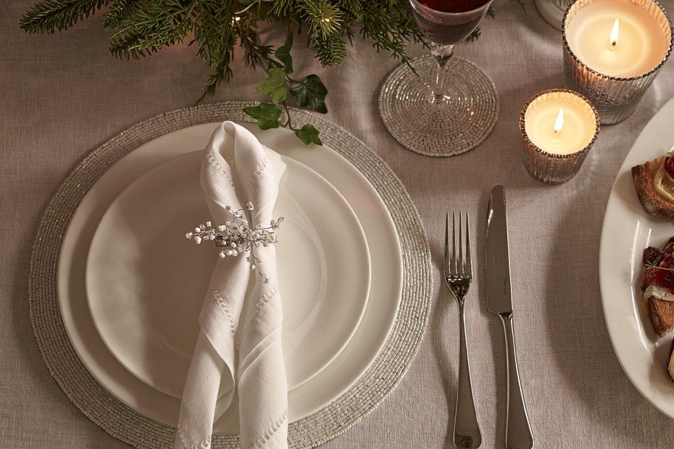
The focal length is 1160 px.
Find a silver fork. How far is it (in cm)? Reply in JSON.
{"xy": [461, 289], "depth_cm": 94.2}
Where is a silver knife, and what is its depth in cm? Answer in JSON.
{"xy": [504, 311], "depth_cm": 93.6}
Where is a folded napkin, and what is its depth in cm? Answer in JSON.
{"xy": [239, 334], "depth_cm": 87.8}
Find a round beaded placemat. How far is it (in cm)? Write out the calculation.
Location: (225, 446)
Edges: (31, 295), (428, 292)
Span in the image = √((428 − 31)² + (295 − 292)²) = 397 px
True span ≈ 31.8 cm
Distance = focal length × true span / span in the image = 1160 × 31.8 / 397 = 92.9 cm
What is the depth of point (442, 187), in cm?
98.5
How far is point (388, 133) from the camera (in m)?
1.000
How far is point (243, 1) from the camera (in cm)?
97.2
